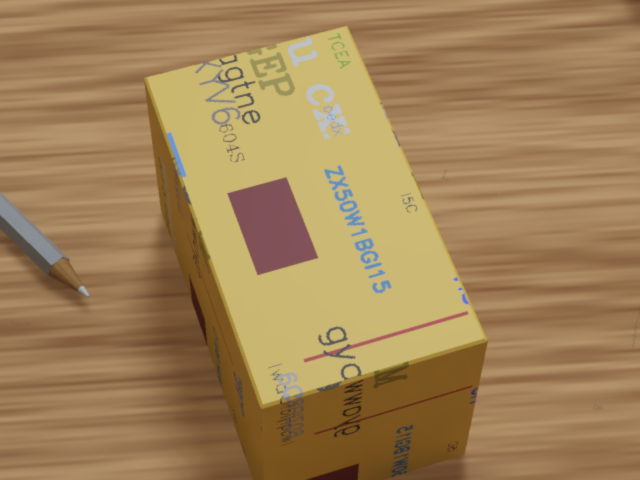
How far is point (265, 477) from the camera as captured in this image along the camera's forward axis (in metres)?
0.470

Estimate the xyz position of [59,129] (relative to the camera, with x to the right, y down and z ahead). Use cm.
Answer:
(-9.1, -3.9, 57.1)

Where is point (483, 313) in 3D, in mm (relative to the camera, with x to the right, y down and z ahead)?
(53, 24, 534)

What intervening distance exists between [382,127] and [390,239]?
0.039m

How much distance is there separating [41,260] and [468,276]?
140mm

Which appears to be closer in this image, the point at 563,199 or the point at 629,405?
the point at 629,405

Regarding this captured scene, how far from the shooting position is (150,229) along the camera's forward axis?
549 mm

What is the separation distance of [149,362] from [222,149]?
84 mm

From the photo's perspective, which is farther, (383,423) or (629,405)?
(629,405)

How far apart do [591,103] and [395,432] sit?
0.166m

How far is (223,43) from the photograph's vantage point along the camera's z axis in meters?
0.592

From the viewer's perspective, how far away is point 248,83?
489 millimetres

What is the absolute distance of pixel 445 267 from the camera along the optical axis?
0.456 m

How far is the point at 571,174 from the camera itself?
0.563 metres

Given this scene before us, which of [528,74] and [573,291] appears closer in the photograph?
[573,291]

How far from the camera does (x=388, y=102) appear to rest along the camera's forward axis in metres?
0.579

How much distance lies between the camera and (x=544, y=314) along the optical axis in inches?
21.01
